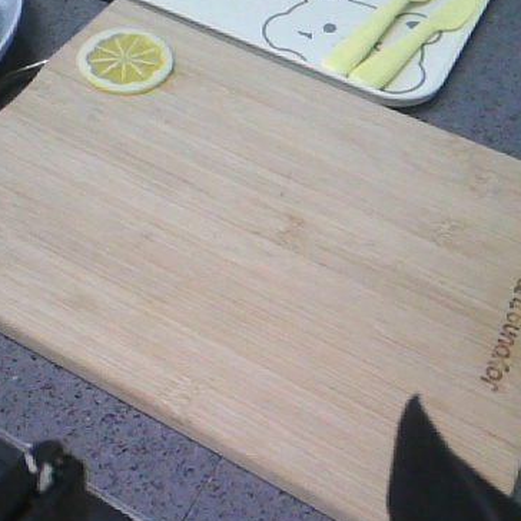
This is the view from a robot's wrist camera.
(1) L/R offset to the pale yellow fork from the tips?
A. left: 7.6cm B. right: 7.6cm
Solution: B. right: 7.6cm
(2) In the approach direction, what's the distance between the fingertips and the pale yellow fork?
A. 23.7cm B. 38.7cm C. 63.2cm
Solution: B. 38.7cm
